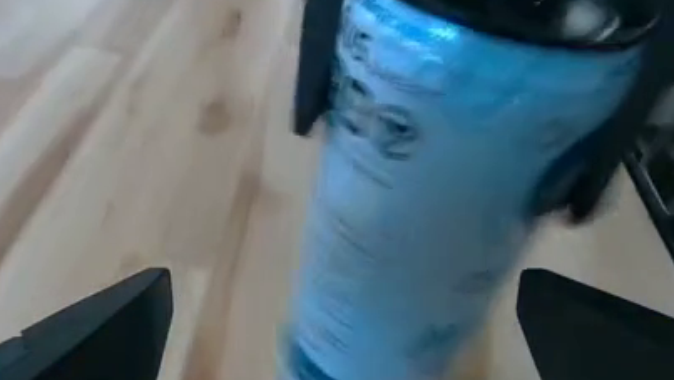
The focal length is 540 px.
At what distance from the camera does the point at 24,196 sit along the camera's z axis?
0.250 metres

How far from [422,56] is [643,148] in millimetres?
294

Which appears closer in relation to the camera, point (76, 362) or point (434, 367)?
point (76, 362)

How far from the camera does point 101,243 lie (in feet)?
0.779

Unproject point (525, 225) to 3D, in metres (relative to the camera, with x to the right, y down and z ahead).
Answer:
(0.038, 0.007, 0.112)

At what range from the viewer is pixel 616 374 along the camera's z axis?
0.081m

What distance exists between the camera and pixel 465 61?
90mm

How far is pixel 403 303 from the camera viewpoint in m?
0.127

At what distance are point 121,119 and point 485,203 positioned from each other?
254 millimetres

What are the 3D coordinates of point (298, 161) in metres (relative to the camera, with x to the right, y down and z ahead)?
(-0.022, -0.016, 0.300)

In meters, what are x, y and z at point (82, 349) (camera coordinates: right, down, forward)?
(-0.034, 0.021, 0.070)

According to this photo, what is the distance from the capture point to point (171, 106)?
32.1cm

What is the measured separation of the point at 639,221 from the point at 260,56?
10.13 inches

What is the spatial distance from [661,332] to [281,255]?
18.6 centimetres

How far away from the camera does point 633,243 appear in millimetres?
294

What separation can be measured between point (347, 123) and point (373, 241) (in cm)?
2.8

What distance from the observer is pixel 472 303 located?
0.421ft

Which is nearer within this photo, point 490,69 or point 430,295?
point 490,69

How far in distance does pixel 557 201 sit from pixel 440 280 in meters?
0.029

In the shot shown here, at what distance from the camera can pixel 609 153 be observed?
106 mm

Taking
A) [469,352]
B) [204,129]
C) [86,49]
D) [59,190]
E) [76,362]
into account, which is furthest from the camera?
[86,49]

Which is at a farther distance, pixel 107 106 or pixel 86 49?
pixel 86 49

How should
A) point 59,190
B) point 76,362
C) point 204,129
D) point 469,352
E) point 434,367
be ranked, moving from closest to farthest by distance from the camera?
1. point 76,362
2. point 434,367
3. point 469,352
4. point 59,190
5. point 204,129
